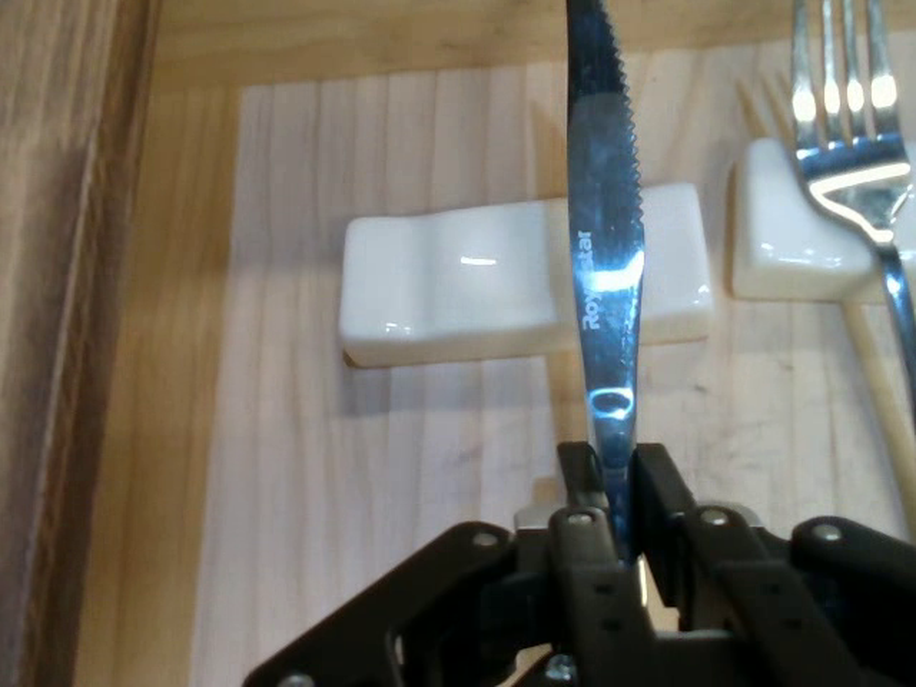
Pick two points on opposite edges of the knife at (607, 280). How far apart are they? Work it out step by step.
Real span ≈ 1.4 cm
Edge pixels: (572, 282), (641, 279)
Apparent span = sqrt((641 - 572)^2 + (282 - 279)^2) = 69 px
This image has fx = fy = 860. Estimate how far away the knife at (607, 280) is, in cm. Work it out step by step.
Distance from the camera = focal length * real span / apparent span = 860 * 1.4 / 69 = 17.4 cm
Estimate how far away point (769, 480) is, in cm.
23.5
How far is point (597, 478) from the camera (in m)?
0.164
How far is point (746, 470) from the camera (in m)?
0.237
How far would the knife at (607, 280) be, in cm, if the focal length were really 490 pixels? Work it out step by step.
Distance from the camera = focal length * real span / apparent span = 490 * 1.4 / 69 = 9.9 cm
